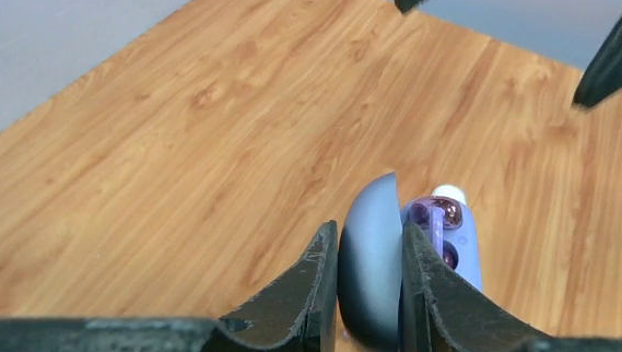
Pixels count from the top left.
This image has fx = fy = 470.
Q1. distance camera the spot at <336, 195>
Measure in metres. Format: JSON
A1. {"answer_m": 0.534}

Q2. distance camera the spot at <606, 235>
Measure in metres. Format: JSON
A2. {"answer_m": 0.504}

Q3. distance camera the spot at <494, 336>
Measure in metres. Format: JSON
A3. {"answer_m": 0.066}

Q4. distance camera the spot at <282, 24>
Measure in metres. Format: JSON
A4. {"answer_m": 0.736}

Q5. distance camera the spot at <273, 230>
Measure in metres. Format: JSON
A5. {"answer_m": 0.503}

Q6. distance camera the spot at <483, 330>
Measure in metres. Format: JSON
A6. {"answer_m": 0.069}

